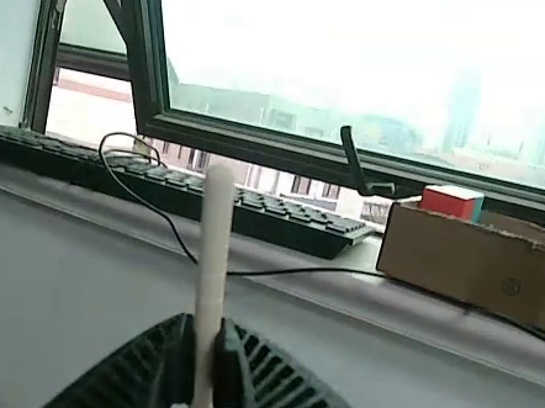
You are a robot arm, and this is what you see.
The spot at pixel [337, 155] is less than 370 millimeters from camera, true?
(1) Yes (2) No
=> 2
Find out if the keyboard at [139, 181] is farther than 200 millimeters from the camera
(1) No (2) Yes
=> 2
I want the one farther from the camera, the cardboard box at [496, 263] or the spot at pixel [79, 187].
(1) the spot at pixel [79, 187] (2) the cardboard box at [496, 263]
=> 1
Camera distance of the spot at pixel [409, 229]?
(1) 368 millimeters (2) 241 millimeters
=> 1
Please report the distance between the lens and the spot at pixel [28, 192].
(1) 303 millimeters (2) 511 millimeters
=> 2
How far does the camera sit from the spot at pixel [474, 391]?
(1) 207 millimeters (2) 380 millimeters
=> 2
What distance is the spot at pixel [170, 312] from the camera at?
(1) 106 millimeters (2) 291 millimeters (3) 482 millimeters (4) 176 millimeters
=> 3
